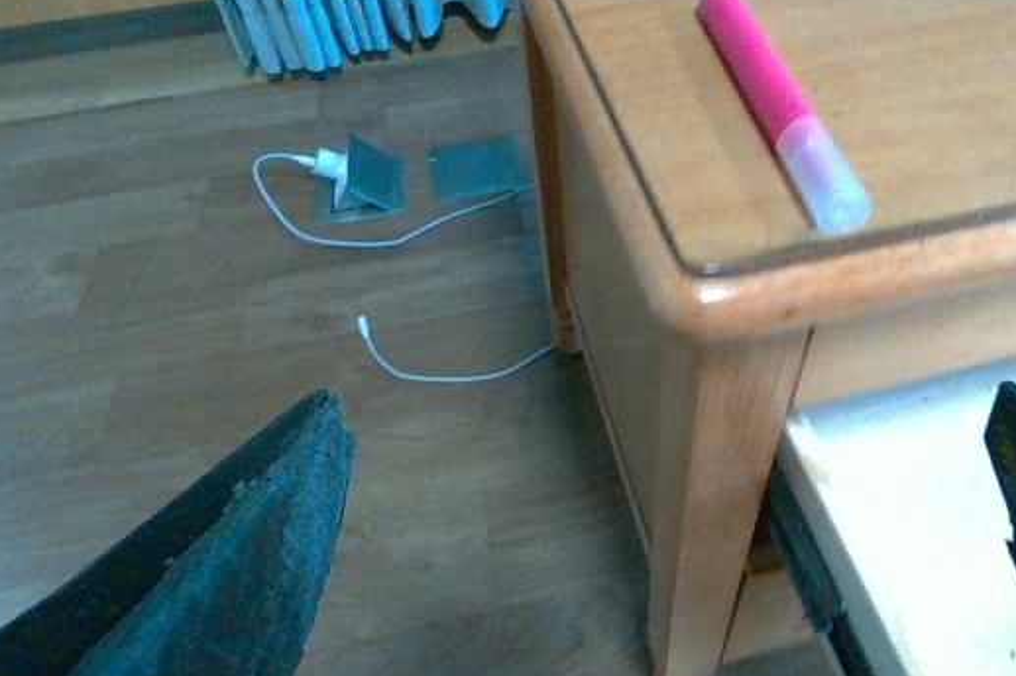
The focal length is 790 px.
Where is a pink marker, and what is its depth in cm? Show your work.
Location: (828, 185)
Opposite edges: (757, 120), (802, 94)
Apparent span = √((802 - 757)² + (120 - 94)²) = 52 px
Actual span ≈ 1.6 cm
Distance from the camera = focal length × actual span / apparent span = 790 × 1.6 / 52 = 24.3 cm
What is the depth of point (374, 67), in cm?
123.1
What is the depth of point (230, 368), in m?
0.843
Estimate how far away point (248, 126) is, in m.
1.130
